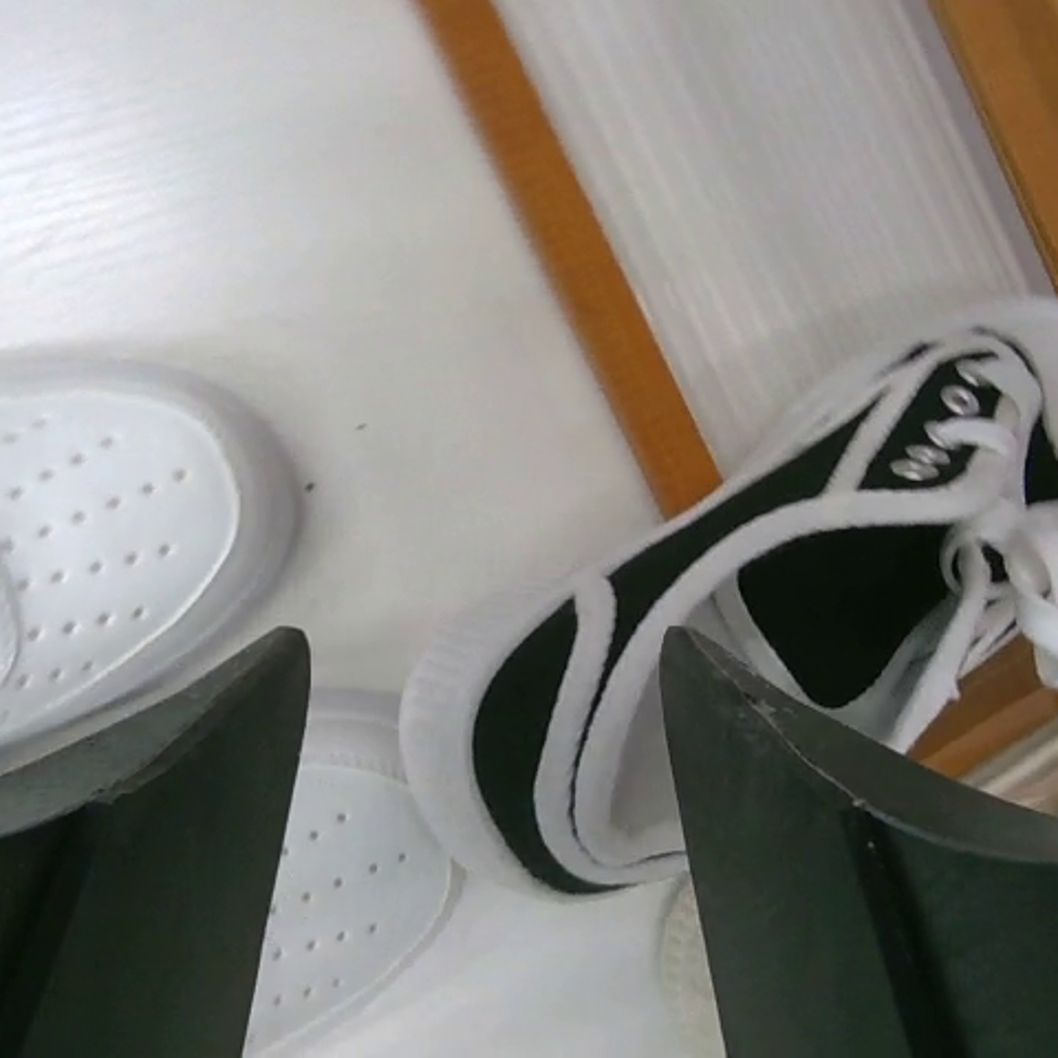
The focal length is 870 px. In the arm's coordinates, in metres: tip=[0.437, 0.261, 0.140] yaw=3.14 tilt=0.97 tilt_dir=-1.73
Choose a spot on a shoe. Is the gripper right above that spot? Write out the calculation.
Shoe: at (948, 501)
Where the gripper would land: (400, 630)
Gap right in the image ≈ 0.100 m
Gap up in the image ≈ 0.030 m
Image right, in the arm's axes = (cos(yaw), sin(yaw)) = (cos(3.14), sin(3.14)) = (-1.000, 0.002)
Image up, in the arm's axes = (-sin(yaw), cos(yaw)) = (-0.002, -1.000)
Move = gap right × image right + gap up × image up = 0.100 × (-1.000, 0.002) + 0.030 × (-0.002, -1.000) = (-0.100, -0.030) m
Goal = tip + move = (0.437, 0.261) + (-0.100, -0.030) = (0.337, 0.231) m
Length of the move = √((-0.100)² + (-0.030)²) = 0.104 m
Lined up (within 0.02 m)? 0.104 ≥ 0.02, so no
